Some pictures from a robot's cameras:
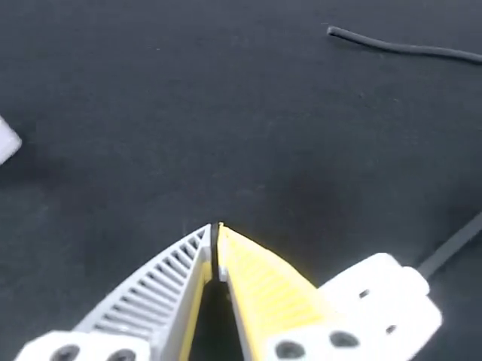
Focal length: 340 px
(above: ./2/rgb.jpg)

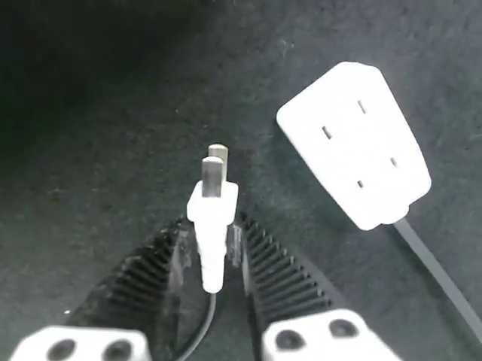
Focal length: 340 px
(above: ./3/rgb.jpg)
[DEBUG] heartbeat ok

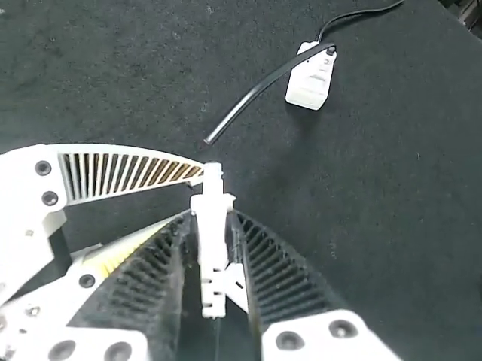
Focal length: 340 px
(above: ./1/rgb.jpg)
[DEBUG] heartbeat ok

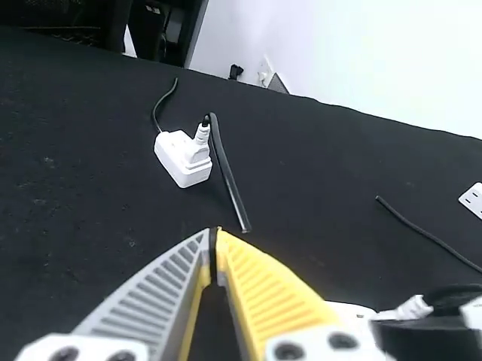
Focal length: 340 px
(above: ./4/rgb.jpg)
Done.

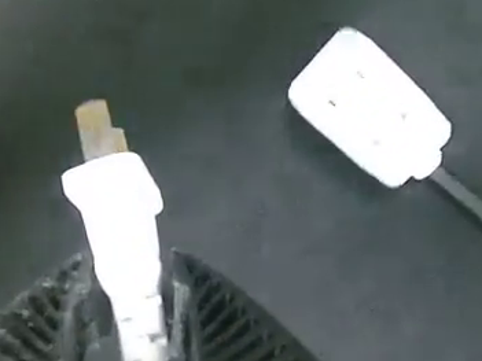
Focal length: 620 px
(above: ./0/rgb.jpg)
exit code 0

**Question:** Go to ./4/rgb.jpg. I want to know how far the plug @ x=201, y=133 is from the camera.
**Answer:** 9.6 in

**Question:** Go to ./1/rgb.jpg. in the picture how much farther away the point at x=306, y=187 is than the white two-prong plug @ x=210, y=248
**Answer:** 5.1 in

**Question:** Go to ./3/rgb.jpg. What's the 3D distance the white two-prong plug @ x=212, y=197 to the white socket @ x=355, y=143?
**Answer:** 1.9 in

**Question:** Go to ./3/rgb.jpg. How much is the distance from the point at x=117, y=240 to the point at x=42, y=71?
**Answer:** 2.4 in

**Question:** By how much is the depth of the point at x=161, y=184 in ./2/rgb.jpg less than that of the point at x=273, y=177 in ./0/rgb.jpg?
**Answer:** 3.0 in

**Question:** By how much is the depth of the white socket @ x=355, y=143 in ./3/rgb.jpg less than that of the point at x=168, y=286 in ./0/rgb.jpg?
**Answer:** 1.0 in

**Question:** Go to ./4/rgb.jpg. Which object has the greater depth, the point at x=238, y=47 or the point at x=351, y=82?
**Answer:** the point at x=238, y=47

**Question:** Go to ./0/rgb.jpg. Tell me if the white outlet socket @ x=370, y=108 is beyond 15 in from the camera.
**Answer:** no

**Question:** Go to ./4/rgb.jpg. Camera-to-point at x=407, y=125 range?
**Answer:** 20.5 in

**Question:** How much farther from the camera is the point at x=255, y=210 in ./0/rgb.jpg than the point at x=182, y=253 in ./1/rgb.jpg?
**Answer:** 5.0 in

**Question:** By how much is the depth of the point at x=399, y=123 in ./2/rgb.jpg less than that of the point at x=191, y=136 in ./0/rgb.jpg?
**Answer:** 1.6 in

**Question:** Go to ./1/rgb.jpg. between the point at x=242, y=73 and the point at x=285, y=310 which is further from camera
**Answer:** the point at x=242, y=73

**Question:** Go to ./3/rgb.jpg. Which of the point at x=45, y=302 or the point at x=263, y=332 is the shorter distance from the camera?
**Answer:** the point at x=263, y=332

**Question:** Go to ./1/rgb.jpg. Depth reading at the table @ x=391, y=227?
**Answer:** 9.9 in

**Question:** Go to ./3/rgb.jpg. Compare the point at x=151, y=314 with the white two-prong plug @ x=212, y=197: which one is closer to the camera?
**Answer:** the point at x=151, y=314

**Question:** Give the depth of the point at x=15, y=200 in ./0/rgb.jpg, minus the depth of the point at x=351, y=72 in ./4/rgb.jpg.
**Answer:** -28.1 in

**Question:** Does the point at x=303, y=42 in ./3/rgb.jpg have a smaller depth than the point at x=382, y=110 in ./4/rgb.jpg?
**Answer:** yes

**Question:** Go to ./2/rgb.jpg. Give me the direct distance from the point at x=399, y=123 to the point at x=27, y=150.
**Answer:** 7.3 in

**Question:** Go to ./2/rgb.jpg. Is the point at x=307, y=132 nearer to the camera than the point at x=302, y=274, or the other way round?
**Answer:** the point at x=302, y=274

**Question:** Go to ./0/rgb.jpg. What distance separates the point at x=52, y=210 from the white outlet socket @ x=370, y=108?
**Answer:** 4.6 in

